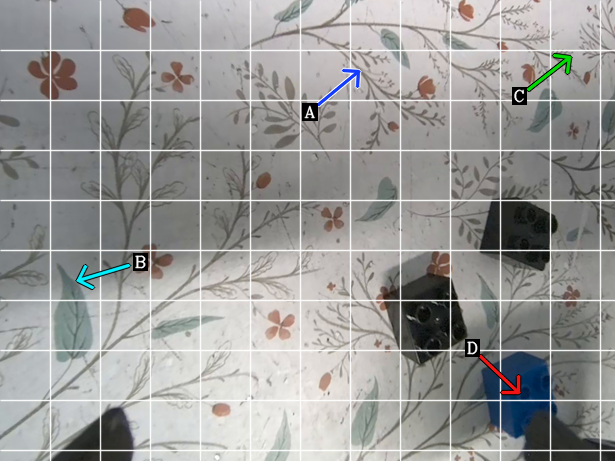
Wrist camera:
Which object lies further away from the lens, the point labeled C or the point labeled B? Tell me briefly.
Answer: I think the point labeled C.
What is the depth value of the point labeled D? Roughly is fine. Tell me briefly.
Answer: Roughly 201 mm from the viewpoint.
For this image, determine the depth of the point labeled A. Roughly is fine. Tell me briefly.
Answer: Roughly 195 mm.
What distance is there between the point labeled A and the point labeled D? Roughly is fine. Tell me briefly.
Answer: My estimate is 181 mm.
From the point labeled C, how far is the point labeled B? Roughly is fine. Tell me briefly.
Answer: 302 mm or so.
